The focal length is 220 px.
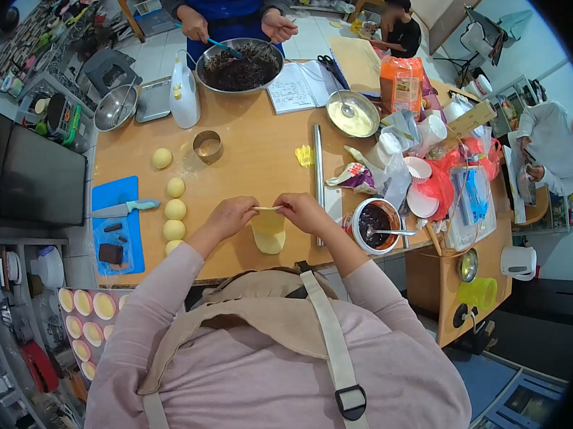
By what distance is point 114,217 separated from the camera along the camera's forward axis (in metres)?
0.53

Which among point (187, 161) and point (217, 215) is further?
point (187, 161)

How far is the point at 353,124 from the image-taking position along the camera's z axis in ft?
2.06

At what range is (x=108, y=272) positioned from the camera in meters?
0.50

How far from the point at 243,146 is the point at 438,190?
0.60 meters

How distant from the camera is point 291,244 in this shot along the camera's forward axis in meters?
0.59

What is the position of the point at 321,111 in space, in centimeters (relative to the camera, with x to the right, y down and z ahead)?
(11.8, -33.2, 65.3)

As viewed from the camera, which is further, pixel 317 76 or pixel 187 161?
pixel 317 76

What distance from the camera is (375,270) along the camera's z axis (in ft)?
1.22

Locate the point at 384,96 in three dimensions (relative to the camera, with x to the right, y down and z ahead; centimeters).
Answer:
(32.5, -38.4, 59.2)

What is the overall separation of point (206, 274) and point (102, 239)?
0.38 meters

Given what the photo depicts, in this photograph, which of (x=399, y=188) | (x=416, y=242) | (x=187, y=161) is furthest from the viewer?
(x=416, y=242)

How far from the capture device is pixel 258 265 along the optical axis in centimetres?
56.8

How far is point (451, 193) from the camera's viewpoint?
549mm

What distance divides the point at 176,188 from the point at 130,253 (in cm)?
23.8

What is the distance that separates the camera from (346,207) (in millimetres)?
618

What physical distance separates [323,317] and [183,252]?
0.898 feet

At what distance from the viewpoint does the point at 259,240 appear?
576 millimetres

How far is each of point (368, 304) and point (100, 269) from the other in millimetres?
739

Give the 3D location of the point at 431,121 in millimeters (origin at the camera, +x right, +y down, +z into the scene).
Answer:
(480, -309, 563)

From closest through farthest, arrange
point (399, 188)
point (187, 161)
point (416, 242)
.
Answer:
point (399, 188) → point (187, 161) → point (416, 242)

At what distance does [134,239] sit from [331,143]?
2.152 feet
